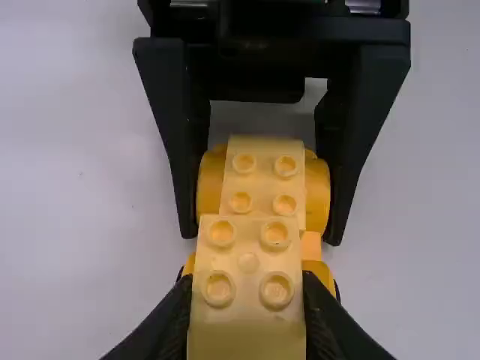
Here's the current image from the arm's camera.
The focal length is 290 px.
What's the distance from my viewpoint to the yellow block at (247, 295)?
8.3 cm from the camera.
